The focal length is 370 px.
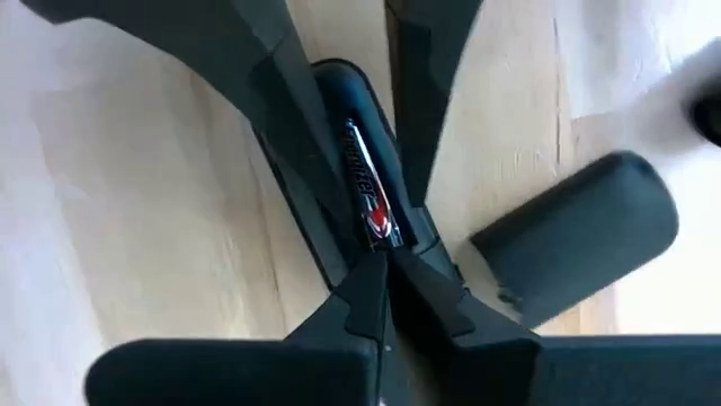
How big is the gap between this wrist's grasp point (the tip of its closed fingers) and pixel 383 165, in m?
0.030

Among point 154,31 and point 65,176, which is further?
point 65,176

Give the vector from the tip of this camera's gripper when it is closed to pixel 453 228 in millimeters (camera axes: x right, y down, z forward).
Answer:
(24, -10, 24)

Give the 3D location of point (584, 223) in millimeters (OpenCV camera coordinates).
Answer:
(78, 7, 126)

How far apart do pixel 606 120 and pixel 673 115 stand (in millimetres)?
24

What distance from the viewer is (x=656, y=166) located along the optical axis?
13.2 cm

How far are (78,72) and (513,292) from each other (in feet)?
0.556

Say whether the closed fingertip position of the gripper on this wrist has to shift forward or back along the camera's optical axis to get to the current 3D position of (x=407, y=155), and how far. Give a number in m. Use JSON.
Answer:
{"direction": "back", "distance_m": 0.019}

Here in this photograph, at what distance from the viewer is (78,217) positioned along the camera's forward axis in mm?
131

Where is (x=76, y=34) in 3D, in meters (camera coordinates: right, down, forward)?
(-0.098, -0.059, 0.125)

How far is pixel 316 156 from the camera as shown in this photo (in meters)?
0.088

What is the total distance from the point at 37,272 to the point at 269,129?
0.118 meters

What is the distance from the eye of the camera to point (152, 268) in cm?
13.3

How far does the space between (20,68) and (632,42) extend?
0.215 metres

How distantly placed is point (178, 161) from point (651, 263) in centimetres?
17.8

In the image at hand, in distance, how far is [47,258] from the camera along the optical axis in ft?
0.434

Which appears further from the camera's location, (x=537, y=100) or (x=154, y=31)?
(x=537, y=100)

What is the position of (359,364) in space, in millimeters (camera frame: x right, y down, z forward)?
(0, 16, 35)

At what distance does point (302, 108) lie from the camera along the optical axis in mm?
80

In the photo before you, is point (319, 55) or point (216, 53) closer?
point (216, 53)

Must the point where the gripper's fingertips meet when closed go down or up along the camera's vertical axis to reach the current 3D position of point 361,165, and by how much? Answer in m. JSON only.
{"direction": "up", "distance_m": 0.030}

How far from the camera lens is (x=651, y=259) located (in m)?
0.128

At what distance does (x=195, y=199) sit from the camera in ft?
0.430

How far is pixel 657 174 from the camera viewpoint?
0.422ft

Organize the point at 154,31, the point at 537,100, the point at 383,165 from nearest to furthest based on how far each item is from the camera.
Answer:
1. the point at 154,31
2. the point at 383,165
3. the point at 537,100

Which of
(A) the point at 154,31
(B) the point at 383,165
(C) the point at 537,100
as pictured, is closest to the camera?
(A) the point at 154,31

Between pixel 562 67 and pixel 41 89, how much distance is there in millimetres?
184
